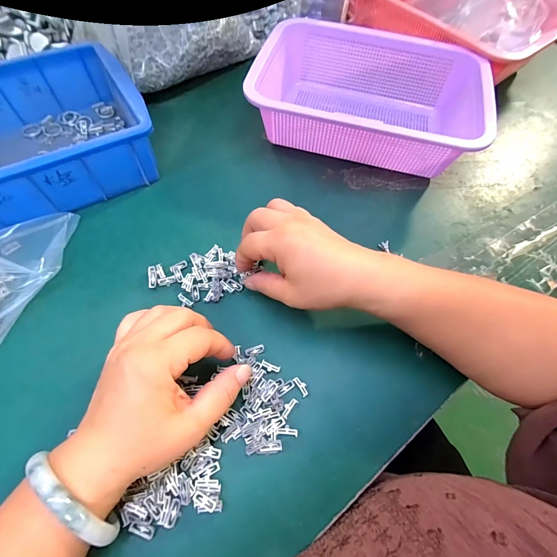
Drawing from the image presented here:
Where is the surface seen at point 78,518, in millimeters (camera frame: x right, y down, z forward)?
(-105, 125, 164)

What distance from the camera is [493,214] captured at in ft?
1.173

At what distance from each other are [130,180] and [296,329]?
24.1 centimetres

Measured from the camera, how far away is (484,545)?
0.548ft

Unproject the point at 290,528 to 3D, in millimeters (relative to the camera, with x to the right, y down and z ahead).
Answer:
(8, 172, 214)

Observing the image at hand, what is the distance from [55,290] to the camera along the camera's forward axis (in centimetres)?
29.0

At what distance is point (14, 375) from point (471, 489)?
0.346 metres

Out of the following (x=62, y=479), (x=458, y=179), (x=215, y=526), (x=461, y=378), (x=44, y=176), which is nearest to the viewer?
(x=62, y=479)

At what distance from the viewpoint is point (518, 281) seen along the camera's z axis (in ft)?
1.047

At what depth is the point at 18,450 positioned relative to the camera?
0.745 ft

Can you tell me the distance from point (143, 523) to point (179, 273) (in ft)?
0.629

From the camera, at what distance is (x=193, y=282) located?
0.296 meters

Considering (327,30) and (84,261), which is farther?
(327,30)

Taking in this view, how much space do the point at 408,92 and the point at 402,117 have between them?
1.44 inches

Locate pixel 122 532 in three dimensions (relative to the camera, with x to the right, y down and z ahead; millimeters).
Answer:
(-102, 166, 204)

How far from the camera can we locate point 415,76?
41.6cm

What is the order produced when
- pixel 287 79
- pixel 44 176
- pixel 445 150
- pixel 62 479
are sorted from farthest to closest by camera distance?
pixel 287 79
pixel 445 150
pixel 44 176
pixel 62 479

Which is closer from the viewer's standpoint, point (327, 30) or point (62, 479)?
point (62, 479)

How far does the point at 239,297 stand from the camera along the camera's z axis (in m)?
0.295

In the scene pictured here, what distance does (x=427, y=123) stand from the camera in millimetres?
421

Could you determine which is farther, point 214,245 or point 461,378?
point 214,245

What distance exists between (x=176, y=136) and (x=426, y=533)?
1.456 ft
